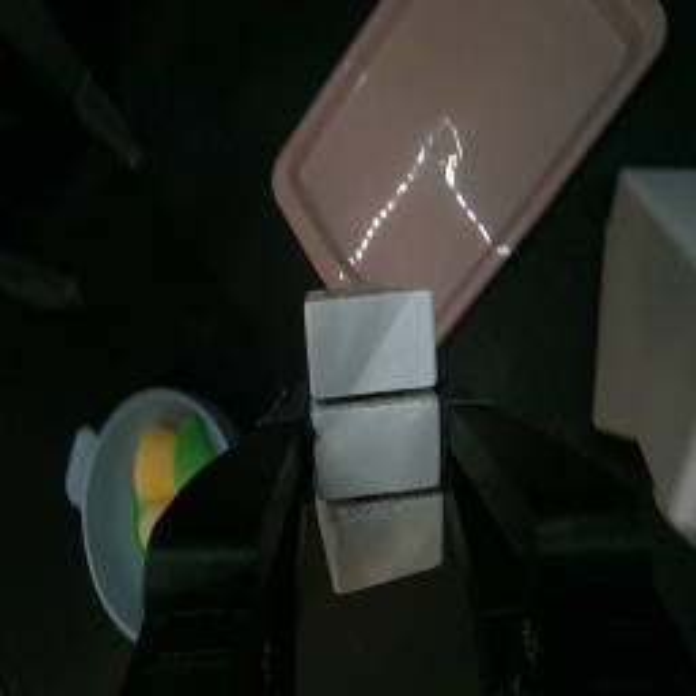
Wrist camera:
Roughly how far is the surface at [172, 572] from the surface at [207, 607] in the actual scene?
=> 0.006 m.
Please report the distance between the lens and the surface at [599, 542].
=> 0.058 m.
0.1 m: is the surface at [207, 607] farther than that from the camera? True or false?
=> False.
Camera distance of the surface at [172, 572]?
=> 0.056 m.
